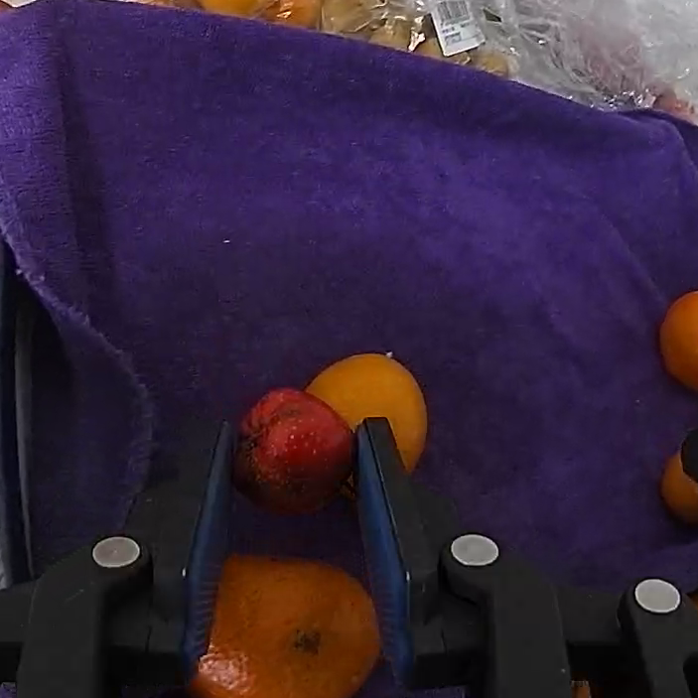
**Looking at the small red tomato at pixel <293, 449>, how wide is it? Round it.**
2cm

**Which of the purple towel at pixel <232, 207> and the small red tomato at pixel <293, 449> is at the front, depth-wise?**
The small red tomato is closer to the camera.

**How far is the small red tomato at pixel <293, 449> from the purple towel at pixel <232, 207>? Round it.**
The distance is about 10cm.

